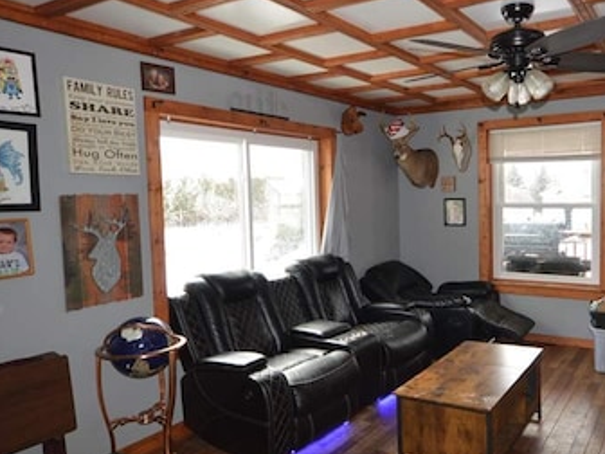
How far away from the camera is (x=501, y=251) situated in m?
5.22

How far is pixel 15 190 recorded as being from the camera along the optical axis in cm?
297

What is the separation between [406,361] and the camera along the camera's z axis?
12.8 ft

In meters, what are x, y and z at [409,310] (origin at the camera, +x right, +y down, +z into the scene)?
(0.88, 0.68, 4.34)

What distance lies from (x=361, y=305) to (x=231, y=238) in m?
1.23

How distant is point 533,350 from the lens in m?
3.25

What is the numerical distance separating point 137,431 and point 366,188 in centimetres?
299

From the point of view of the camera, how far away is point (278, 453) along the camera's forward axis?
9.84 feet

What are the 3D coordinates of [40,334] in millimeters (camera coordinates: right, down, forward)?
(-1299, 548, 3048)

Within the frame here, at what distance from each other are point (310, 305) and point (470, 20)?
2.40m

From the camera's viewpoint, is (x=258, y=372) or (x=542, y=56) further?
(x=258, y=372)

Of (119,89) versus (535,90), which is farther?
(119,89)

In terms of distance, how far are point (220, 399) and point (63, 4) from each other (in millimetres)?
2170

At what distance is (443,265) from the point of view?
18.3 ft

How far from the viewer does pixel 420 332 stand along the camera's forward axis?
4106 millimetres

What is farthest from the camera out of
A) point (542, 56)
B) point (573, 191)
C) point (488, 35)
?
point (573, 191)

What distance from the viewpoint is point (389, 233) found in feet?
18.8

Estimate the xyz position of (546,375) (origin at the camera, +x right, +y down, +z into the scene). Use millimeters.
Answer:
(1950, 1194, 4065)

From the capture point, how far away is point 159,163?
358 cm

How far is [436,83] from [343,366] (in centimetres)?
246

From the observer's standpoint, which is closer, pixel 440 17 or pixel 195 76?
pixel 440 17

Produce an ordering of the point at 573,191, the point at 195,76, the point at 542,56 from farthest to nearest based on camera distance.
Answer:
the point at 573,191
the point at 195,76
the point at 542,56

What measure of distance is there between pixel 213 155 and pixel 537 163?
2995 mm
